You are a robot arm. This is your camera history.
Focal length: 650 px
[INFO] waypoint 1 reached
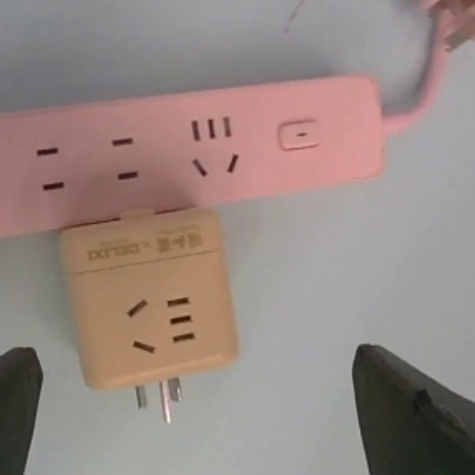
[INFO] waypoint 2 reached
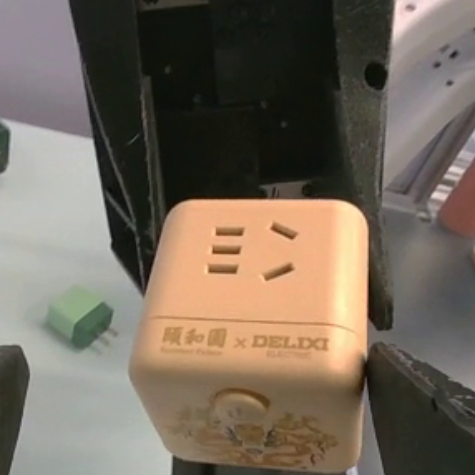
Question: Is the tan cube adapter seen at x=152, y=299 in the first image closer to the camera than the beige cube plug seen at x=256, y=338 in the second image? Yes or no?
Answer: no

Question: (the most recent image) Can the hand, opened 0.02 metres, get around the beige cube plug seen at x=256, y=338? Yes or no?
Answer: no

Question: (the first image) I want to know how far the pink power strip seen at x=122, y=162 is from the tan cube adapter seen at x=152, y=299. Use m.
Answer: 0.059

